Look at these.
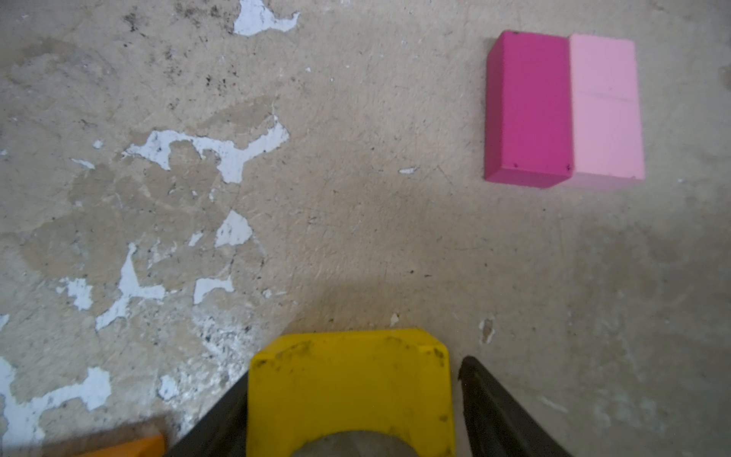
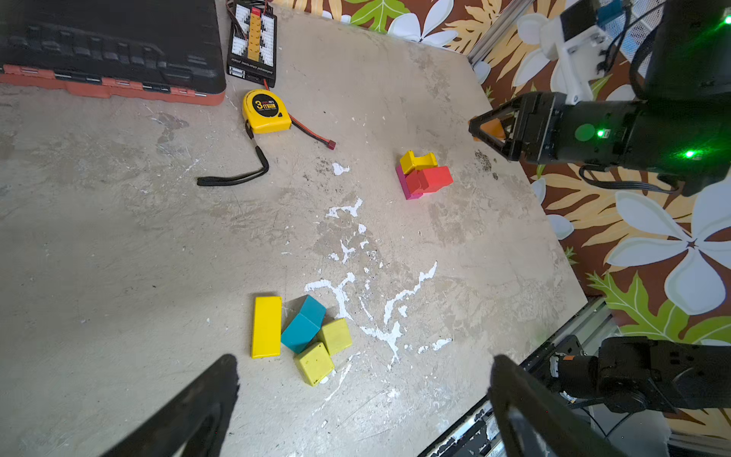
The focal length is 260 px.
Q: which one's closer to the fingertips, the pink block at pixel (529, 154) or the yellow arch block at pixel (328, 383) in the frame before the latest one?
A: The yellow arch block
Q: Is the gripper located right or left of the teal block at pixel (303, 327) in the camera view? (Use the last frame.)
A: Right
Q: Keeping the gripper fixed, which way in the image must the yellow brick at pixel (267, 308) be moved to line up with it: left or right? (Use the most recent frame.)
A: Right
